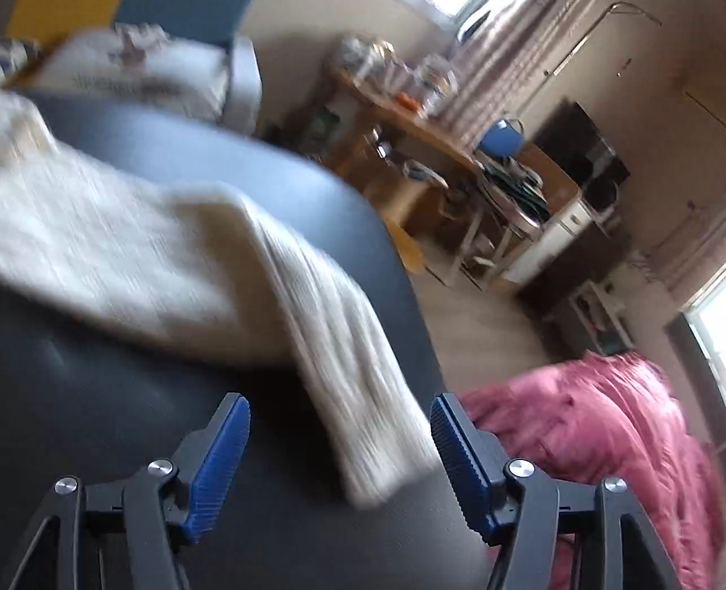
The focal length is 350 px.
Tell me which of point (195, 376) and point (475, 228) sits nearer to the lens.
point (195, 376)
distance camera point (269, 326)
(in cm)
20.2 centimetres
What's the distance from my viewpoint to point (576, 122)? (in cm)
158.8 centimetres
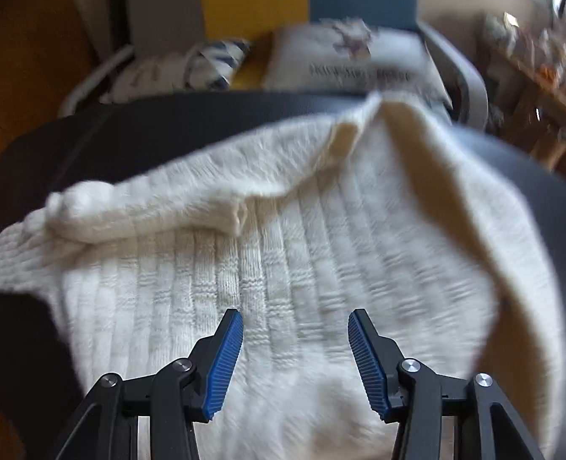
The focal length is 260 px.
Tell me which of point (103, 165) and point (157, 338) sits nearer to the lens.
point (157, 338)
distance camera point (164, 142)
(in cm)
27.6 centimetres
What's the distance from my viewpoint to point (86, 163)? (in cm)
29.3 centimetres
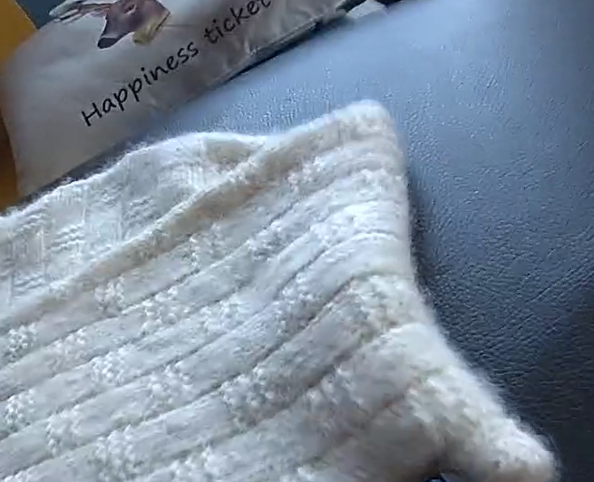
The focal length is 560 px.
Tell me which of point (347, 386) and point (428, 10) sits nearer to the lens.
point (347, 386)
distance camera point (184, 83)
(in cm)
66.2 centimetres
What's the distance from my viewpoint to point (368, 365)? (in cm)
12.3 centimetres
